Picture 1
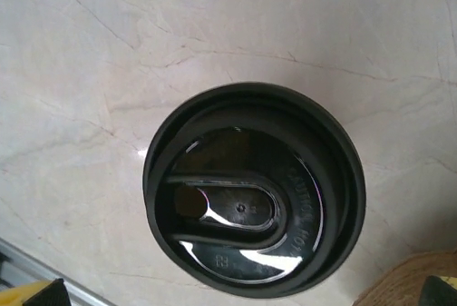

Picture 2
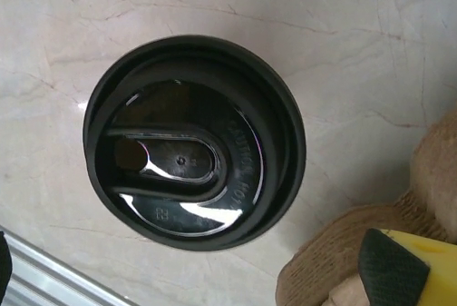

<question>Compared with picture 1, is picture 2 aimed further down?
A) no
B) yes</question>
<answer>B)</answer>
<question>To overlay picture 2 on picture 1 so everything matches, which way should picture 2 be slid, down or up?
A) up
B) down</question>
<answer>B)</answer>
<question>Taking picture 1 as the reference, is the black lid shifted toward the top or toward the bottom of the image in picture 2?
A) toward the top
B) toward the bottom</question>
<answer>A)</answer>
